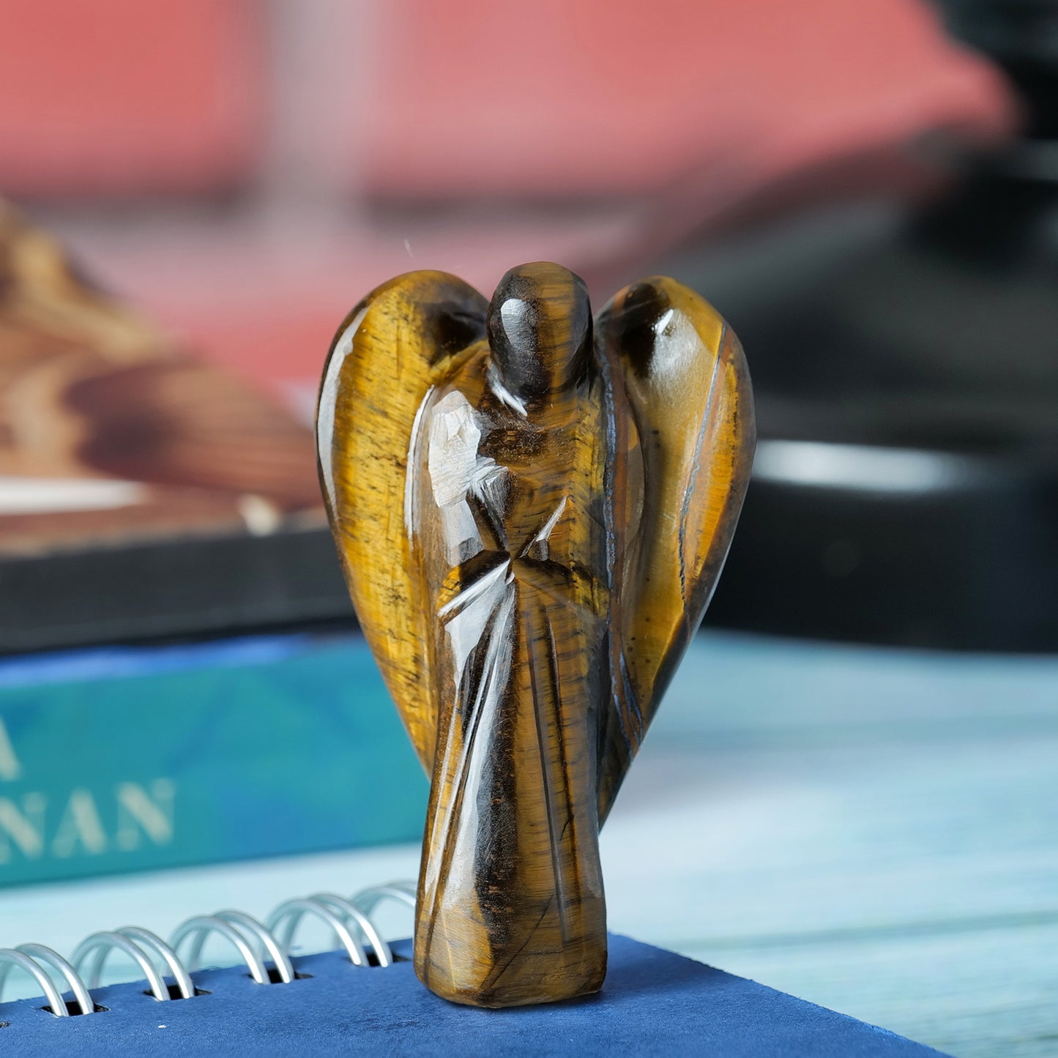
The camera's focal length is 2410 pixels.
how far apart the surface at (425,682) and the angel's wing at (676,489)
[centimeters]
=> Approximately 2.4cm.
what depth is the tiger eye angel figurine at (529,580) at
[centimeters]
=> Approximately 17.0cm.
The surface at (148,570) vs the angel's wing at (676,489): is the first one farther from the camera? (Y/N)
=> Y.
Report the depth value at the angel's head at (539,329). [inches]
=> Approximately 6.5in.
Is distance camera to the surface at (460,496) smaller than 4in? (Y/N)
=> N.
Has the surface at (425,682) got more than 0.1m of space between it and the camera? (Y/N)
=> Y.
